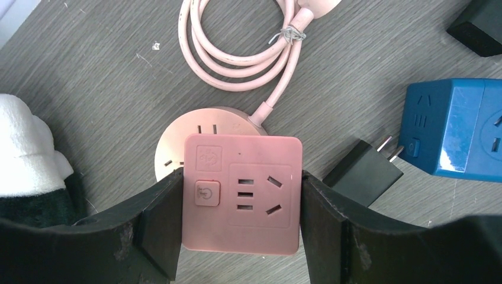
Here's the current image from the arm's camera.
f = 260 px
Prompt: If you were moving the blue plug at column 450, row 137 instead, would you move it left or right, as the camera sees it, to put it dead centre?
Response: left

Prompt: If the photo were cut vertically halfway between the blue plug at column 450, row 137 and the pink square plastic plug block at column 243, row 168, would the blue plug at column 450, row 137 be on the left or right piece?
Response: right

